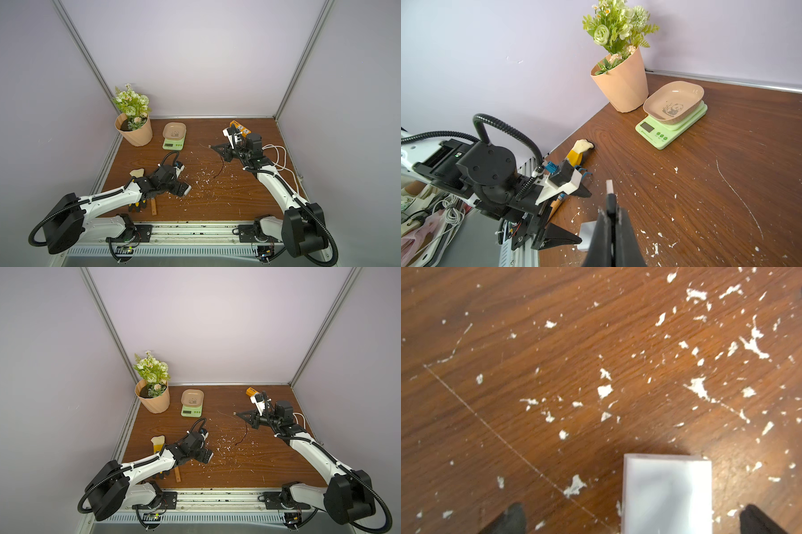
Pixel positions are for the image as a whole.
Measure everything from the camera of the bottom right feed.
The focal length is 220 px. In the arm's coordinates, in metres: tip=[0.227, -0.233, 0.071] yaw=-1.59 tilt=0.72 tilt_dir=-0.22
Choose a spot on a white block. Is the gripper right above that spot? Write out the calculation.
White block: at (668, 511)
Spot straight below the gripper: (622, 494)
Gap right in the picture ≈ 0.023 m
Gap up in the picture ≈ -0.008 m
Picture right, in the arm's axes = (cos(yaw), sin(yaw)) = (cos(-1.59), sin(-1.59)) = (-0.019, -1.000)
Picture up, in the arm's axes = (-sin(yaw), cos(yaw)) = (1.000, -0.019)
Move = gap right × picture right + gap up × picture up = 0.023 × (-0.019, -1.000) + (-0.008) × (1.000, -0.019) = (-0.008, -0.023) m
Goal = tip + move = (0.227, -0.233) + (-0.008, -0.023) = (0.219, -0.256) m
Length of the move = √((-0.008)² + (-0.023)²) = 0.024 m
Lined up (within 0.02 m)? 0.024 ≥ 0.02, so no
